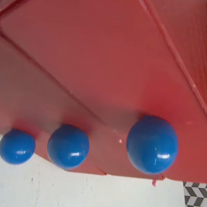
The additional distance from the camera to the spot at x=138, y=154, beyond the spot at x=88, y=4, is 4.6 cm.
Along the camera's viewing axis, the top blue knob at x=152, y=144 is 12.4 cm out.
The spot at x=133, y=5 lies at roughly 7.7 cm from the camera.
